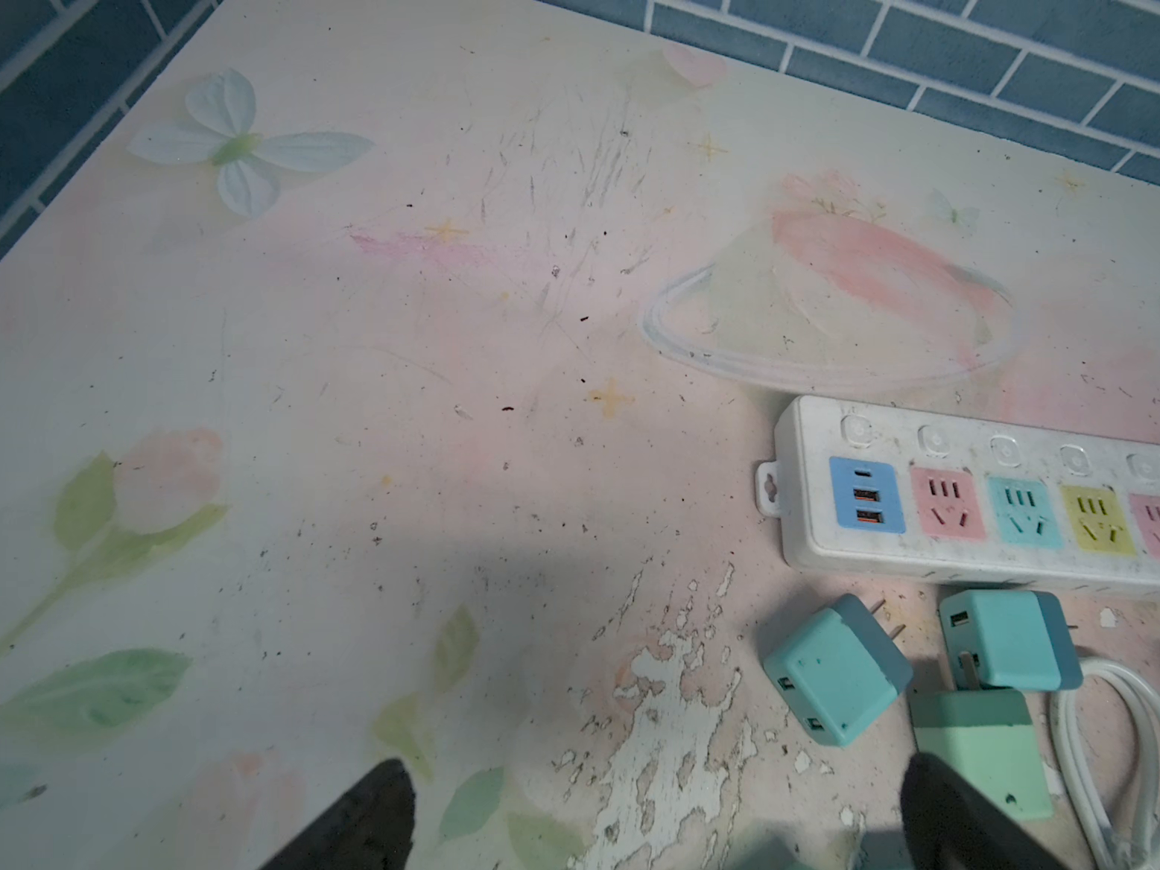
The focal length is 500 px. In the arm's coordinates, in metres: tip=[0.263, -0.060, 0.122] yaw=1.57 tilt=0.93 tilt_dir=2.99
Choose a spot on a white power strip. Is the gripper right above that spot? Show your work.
White power strip: pixel (1041, 503)
Spot straight below the gripper: (587, 762)
Gap right in the picture ≈ 0.220 m
Gap up in the picture ≈ 0.107 m
Picture right, in the arm's axes = (cos(yaw), sin(yaw)) = (cos(1.57), sin(1.57)) = (0.001, 1.000)
Picture up, in the arm's axes = (-sin(yaw), cos(yaw)) = (-1.000, 0.001)
Move = gap right × picture right + gap up × picture up = 0.220 × (0.001, 1.000) + 0.107 × (-1.000, 0.001) = (-0.107, 0.220) m
New position = tip + move = (0.263, -0.060) + (-0.107, 0.220) = (0.156, 0.160) m
Length of the move = √((-0.107)² + 0.220²) = 0.245 m
Lined up (within 0.02 m)? 0.245 ≥ 0.02, so no
